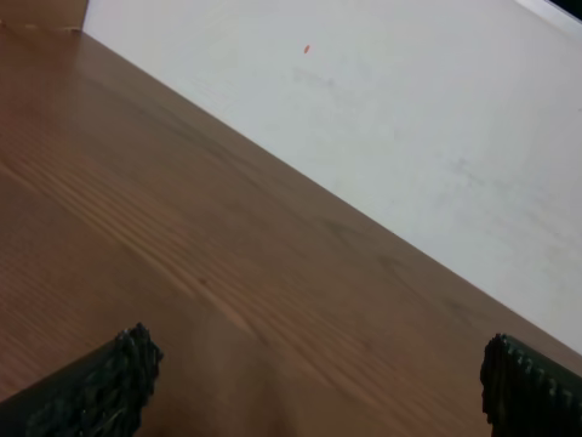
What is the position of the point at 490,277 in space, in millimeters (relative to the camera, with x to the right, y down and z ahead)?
(311, 92, 592)

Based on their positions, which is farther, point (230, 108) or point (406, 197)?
point (230, 108)

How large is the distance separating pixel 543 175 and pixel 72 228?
1.849 feet

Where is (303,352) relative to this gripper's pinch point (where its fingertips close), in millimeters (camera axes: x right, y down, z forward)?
(5, 80, 240)

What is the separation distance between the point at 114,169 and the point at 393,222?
398 mm

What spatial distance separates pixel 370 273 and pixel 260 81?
0.33m

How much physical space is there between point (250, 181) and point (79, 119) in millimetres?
207

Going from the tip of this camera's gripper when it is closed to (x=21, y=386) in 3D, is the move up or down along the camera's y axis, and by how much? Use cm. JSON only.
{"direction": "down", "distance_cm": 5.8}

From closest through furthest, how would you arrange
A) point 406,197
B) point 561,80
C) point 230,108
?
1. point 561,80
2. point 406,197
3. point 230,108

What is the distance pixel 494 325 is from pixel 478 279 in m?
0.09

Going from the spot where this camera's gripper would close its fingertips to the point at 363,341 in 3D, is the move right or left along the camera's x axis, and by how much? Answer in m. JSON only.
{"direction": "right", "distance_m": 0.065}

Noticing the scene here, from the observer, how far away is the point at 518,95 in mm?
498

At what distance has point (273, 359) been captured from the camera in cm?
31.5

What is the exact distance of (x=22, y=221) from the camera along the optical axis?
31.2 centimetres

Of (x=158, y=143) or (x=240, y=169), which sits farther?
(x=240, y=169)

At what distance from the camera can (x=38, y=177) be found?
356 millimetres

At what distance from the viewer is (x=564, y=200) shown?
1.710ft

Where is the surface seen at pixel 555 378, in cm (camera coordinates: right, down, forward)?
(4.8, 2.9, 6.7)

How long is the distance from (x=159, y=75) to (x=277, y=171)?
10.22 inches

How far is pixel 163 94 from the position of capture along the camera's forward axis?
619 millimetres

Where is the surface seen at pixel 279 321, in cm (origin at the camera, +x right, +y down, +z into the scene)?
(-1.0, 9.1, 35.3)

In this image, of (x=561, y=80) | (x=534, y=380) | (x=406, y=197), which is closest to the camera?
(x=534, y=380)

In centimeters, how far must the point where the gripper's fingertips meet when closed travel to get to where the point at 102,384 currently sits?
4.6

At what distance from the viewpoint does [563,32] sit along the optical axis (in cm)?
46.3

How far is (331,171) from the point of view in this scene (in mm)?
617

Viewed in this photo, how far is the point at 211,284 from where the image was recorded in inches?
13.79

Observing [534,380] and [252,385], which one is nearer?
[534,380]
